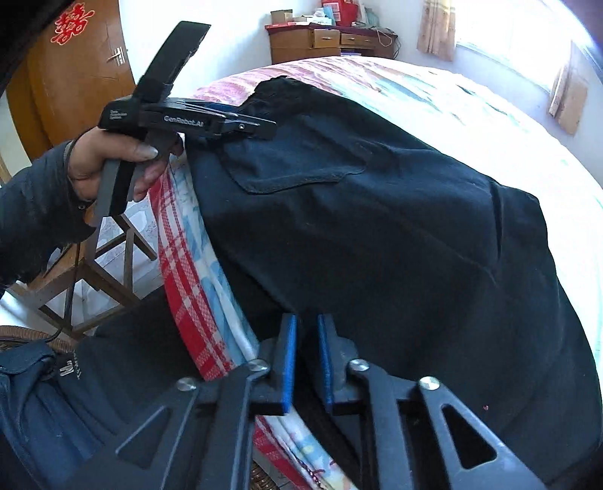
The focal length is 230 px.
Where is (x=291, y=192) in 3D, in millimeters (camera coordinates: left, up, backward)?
(8, 47, -156)

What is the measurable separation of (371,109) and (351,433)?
370 mm

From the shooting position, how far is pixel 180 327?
170 millimetres

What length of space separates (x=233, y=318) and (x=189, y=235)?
0.087 meters

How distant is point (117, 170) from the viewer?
0.164 metres

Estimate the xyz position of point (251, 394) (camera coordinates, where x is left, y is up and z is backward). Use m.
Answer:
(0.017, -0.043, -0.064)

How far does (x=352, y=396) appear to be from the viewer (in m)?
0.063

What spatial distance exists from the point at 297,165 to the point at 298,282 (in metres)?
0.092

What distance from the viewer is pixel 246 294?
0.481 feet

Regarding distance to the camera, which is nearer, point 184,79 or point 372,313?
point 372,313

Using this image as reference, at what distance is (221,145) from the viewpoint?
200 millimetres

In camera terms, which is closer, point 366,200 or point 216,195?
point 366,200

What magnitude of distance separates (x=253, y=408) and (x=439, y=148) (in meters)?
0.302

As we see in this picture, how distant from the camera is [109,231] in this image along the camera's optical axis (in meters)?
1.059

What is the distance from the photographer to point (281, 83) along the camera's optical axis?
231 mm

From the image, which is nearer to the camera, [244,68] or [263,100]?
[263,100]

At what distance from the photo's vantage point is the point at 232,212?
0.521 feet

